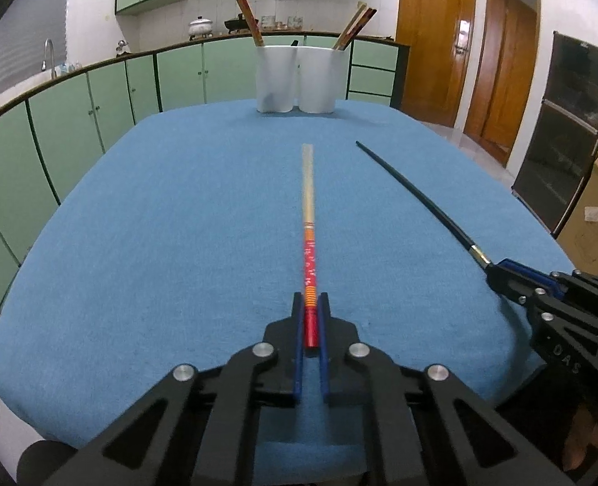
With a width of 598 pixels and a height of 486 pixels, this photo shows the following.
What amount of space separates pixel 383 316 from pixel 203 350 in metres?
0.095

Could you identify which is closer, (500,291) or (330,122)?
(500,291)

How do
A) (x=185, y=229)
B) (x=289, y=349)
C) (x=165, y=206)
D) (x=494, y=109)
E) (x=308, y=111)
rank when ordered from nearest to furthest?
1. (x=289, y=349)
2. (x=185, y=229)
3. (x=165, y=206)
4. (x=308, y=111)
5. (x=494, y=109)

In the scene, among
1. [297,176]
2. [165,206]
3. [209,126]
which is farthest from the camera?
[209,126]

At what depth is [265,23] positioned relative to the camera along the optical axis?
149.6 centimetres

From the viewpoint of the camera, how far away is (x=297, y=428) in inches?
3.41

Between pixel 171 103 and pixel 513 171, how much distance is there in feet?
10.224

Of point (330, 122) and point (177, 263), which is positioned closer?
point (177, 263)

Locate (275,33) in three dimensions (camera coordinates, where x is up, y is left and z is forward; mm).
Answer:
(1615, 201, 1481)

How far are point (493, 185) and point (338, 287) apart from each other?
283 mm

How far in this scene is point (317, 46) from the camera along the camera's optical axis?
1546 millimetres

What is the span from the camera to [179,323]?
0.397 ft

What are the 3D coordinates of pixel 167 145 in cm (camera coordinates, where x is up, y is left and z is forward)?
(13.2, 18.1, 30.0)

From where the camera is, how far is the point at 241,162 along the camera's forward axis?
25.4cm

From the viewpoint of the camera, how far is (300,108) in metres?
0.418

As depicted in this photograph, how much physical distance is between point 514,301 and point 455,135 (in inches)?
110.90

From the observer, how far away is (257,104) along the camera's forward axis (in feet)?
1.325

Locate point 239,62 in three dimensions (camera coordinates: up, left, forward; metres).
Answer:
(1.451, 0.498, 1.641)

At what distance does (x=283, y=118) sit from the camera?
376 millimetres

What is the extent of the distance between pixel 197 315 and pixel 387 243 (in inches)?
5.12

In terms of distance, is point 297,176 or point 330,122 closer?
point 297,176

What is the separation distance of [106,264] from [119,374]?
0.285 ft

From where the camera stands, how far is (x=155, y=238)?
167mm
